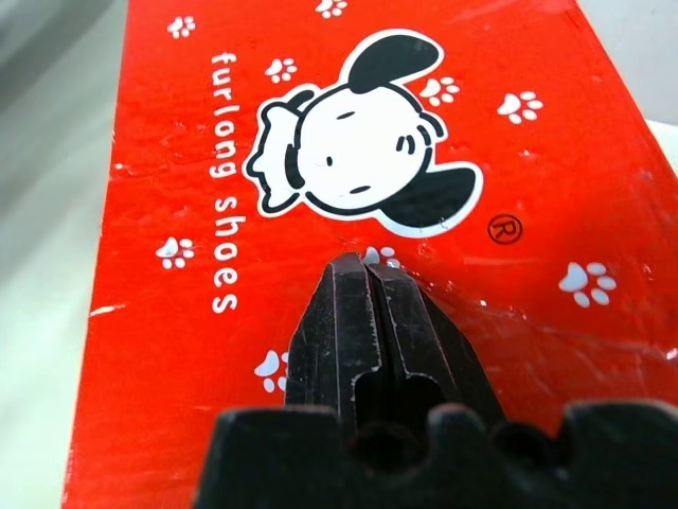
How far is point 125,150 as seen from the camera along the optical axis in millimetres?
138

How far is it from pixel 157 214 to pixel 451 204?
3.37 inches

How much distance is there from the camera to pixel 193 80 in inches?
5.71

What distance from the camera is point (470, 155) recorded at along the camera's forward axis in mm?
114

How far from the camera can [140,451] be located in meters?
0.099

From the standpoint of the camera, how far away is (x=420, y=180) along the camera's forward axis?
0.374 feet

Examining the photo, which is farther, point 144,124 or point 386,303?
point 144,124

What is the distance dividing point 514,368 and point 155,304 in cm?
9.2

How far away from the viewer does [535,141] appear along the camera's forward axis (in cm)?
11.1

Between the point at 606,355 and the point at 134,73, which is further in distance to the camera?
the point at 134,73

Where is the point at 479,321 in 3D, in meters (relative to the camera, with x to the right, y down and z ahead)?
(0.034, 0.016, 0.097)

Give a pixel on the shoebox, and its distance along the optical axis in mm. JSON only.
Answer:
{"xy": [159, 351], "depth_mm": 108}

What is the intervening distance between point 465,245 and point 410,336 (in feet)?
0.143

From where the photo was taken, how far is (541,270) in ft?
0.320

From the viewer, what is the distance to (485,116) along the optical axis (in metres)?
0.117

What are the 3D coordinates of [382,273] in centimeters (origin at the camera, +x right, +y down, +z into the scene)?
(1.1, 0.4, 9.4)

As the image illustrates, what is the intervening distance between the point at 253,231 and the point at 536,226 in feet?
0.242

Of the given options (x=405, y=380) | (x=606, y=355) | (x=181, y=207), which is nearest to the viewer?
(x=405, y=380)
